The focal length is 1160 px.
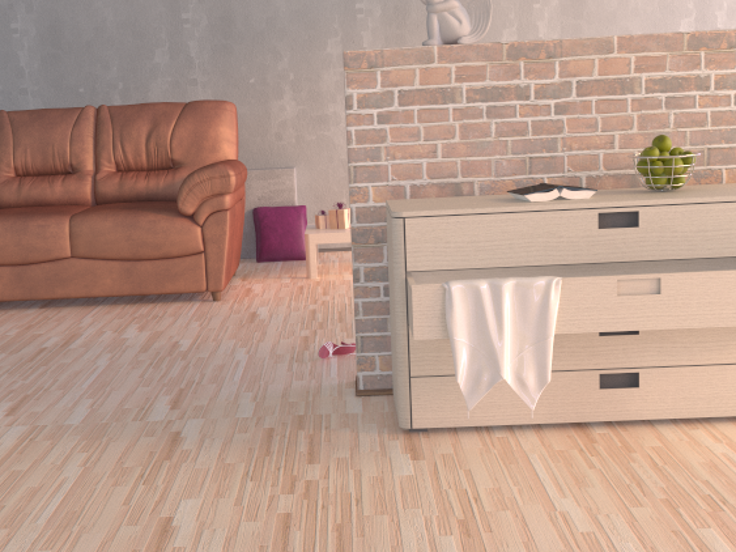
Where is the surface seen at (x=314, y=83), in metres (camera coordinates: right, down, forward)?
(-0.33, -1.17, 7.08)

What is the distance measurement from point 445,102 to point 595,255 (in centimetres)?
71

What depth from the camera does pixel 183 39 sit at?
7.02 metres

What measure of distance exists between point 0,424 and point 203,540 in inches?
49.4

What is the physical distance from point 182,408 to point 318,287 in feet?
7.67

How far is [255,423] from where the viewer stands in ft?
11.0

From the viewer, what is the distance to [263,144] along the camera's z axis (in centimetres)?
712

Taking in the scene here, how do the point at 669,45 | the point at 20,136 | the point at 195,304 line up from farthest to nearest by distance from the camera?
the point at 20,136, the point at 195,304, the point at 669,45

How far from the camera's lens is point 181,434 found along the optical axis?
3.25 metres

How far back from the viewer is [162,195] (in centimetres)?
600

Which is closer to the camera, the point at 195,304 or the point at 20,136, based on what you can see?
the point at 195,304

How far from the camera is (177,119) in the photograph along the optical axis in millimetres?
6123

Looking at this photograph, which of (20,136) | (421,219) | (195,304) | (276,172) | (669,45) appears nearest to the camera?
(421,219)

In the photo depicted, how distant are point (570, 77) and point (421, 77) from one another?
439 mm

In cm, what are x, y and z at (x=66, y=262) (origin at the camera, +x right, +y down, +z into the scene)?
(-144, -7, 546)

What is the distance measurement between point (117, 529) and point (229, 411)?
38.9 inches

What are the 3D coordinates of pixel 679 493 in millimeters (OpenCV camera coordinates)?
(696, 490, 2648)

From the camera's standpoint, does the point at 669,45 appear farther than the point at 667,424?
Yes

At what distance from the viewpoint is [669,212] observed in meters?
3.10

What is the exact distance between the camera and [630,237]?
311 cm

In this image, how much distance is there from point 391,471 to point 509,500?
13.7 inches

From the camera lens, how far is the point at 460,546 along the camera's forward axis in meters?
2.37
